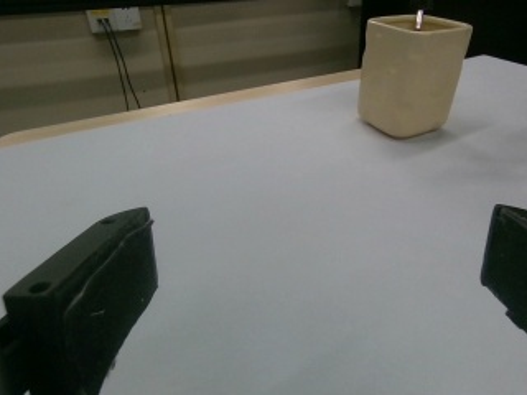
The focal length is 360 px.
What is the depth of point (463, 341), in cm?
19.1
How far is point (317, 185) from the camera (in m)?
0.31
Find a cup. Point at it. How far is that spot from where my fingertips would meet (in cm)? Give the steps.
Where the fingertips would meet: at (314, 221), depth ~ 11.4 cm
Cup: at (412, 58), depth ~ 32.9 cm
Forward = object depth - fingertip depth = 32.9 - 11.4 = 21.5 cm
Right of the fingertips ~ 10.9 cm
Down from the fingertips ~ -13.7 cm
Straight-line distance = sqrt(forward**2 + right**2 + down**2) = sqrt(21.5**2 + 10.9**2 + (-13.7)**2) = 27.7 cm
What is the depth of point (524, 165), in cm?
34.3
